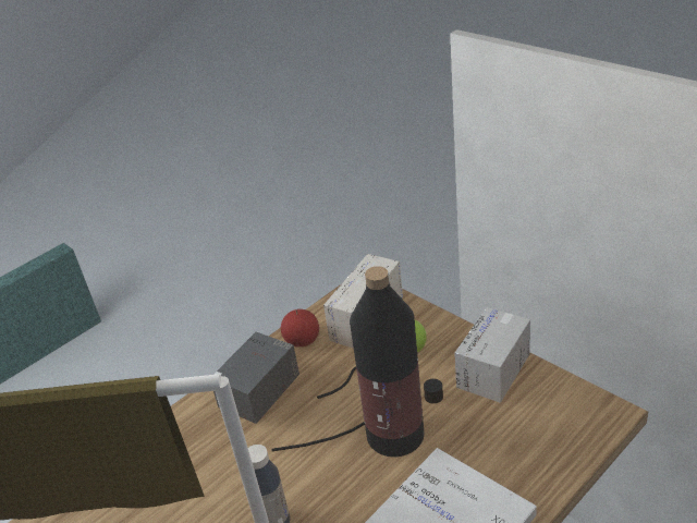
> Can you tell if the cylinder at (433, 391) is closer to the camera than the bottle at (387, 367)?
No
> The box at (492, 354): more than 7 feet from the lens or not?
No
> Looking at this photo, what's the depth of pixel (321, 434)? In feet, please.
4.0 feet
> I need to know: is pixel (471, 385) nearer the camera than pixel (545, 352) is?
Yes
